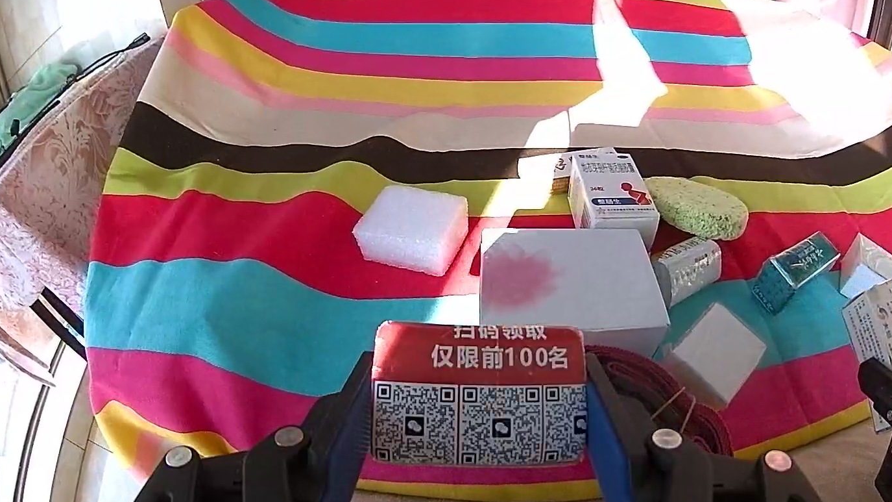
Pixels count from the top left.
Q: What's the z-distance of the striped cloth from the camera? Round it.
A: Looks like 0.18 meters.
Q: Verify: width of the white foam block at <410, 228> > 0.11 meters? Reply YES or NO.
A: NO
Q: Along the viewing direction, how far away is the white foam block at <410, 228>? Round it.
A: 0.23 meters or so.
